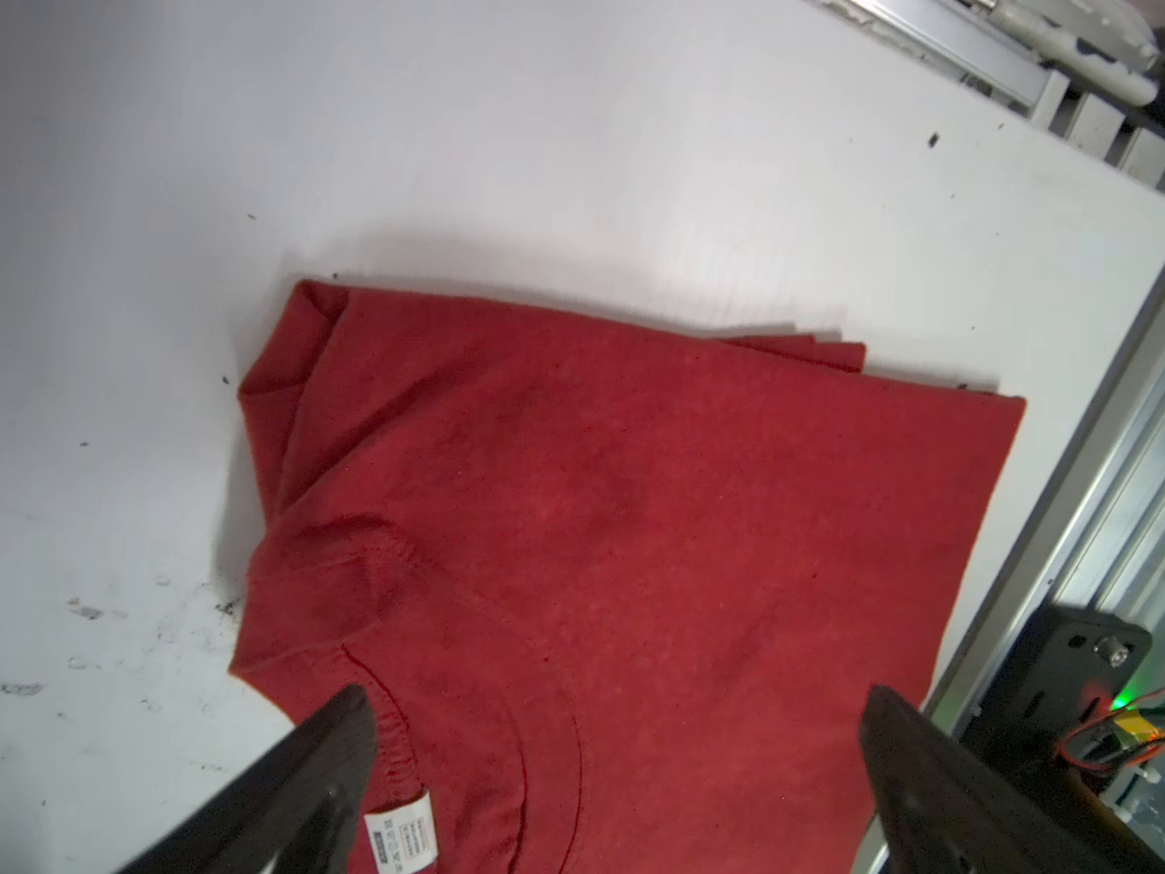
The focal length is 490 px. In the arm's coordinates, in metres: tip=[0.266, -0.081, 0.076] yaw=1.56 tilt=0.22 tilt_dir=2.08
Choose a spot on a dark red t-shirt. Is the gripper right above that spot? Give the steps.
Dark red t-shirt: at (617, 544)
Where the gripper would land: (580, 541)
Gap right in the image ≈ 0.012 m
Gap up in the image ≈ -0.003 m
Image right, in the arm's axes = (cos(yaw), sin(yaw)) = (cos(1.56), sin(1.56)) = (0.011, 1.000)
Image up, in the arm's axes = (-sin(yaw), cos(yaw)) = (-1.000, 0.011)
Move = gap right × image right + gap up × image up = 0.012 × (0.011, 1.000) + (-0.003) × (-1.000, 0.011) = (0.003, 0.012) m
New position = tip + move = (0.266, -0.081) + (0.003, 0.012) = (0.269, -0.069) m
Length of the move = √(0.003² + 0.012²) = 0.012 m
Lined up (within 0.02 m)? 0.012 < 0.02, so yes
